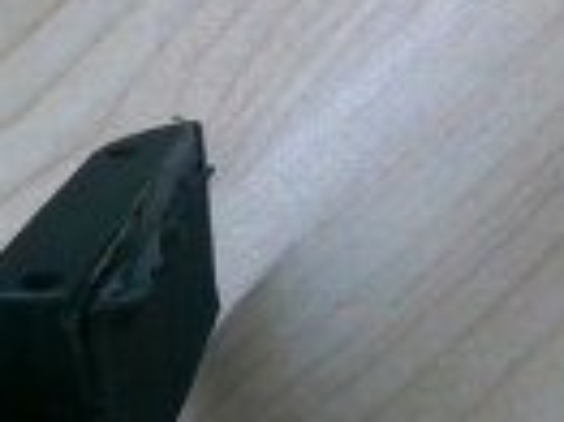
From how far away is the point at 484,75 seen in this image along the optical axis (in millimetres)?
118

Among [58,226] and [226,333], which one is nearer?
[58,226]

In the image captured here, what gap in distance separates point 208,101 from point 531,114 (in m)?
0.042

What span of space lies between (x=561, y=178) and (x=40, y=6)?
0.075 metres

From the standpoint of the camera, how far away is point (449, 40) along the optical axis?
0.121 m

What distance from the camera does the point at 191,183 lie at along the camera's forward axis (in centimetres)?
9.3

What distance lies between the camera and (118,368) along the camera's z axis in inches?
2.86

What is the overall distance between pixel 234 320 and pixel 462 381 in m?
0.027

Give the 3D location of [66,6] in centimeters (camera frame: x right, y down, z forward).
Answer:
(-2.9, -2.8, 13.5)

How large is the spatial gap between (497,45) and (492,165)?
0.70 inches

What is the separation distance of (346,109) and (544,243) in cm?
3.1

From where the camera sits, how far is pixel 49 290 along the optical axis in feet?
0.237

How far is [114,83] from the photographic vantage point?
0.128m

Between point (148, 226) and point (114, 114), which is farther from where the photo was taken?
point (114, 114)

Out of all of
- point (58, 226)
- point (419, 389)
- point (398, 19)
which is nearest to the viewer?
point (58, 226)

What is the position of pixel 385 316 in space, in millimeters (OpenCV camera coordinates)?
(12, 12, 107)

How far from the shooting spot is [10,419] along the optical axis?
72 millimetres

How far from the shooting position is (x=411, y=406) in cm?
10.2

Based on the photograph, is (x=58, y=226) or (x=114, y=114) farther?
(x=114, y=114)

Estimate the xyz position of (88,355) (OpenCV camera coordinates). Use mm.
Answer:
(-14, 10, 70)

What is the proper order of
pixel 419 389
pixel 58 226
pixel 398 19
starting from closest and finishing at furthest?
1. pixel 58 226
2. pixel 419 389
3. pixel 398 19

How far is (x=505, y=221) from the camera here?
109 mm
